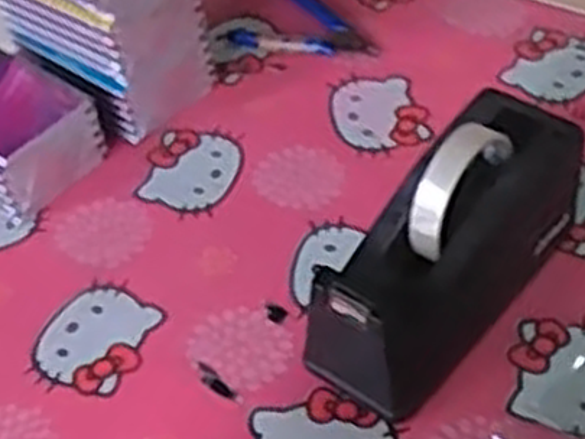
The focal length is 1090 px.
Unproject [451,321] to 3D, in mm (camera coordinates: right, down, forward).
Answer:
(95, 61, 650)

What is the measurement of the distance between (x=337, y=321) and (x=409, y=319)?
4.2 cm

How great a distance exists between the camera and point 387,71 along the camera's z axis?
2.876ft

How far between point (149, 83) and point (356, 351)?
0.317 m

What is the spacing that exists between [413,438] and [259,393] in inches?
3.99

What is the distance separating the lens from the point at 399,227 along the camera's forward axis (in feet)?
2.130

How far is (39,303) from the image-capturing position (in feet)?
2.444

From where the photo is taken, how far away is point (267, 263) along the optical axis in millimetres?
747

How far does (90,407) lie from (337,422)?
154 mm

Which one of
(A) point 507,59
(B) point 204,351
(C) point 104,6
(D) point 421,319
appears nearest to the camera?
(D) point 421,319

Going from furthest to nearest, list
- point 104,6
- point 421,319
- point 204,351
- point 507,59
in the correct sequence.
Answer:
point 507,59 > point 104,6 > point 204,351 > point 421,319

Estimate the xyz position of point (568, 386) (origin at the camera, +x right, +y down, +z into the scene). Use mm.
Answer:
(168, 101, 653)

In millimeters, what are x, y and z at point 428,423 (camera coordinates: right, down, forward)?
(81, 122, 645)

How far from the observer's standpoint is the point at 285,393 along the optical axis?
67.5cm

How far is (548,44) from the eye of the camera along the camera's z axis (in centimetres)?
88.1

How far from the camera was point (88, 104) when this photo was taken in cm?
81.5

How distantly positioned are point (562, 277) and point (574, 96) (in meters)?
0.190

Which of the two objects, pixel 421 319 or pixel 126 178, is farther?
pixel 126 178

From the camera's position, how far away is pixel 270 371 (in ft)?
2.253

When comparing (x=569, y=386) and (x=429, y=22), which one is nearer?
(x=569, y=386)

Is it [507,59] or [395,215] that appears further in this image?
[507,59]

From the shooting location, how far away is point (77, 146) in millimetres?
814

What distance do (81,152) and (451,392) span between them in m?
0.336
